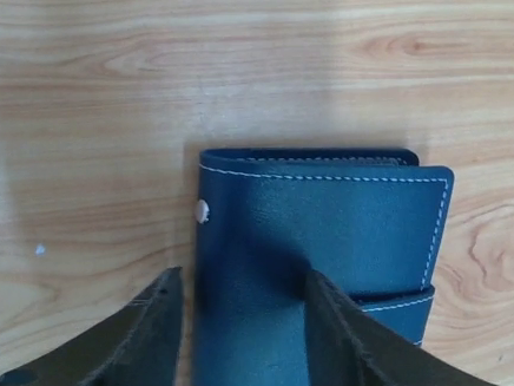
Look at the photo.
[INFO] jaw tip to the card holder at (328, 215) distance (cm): 3.1
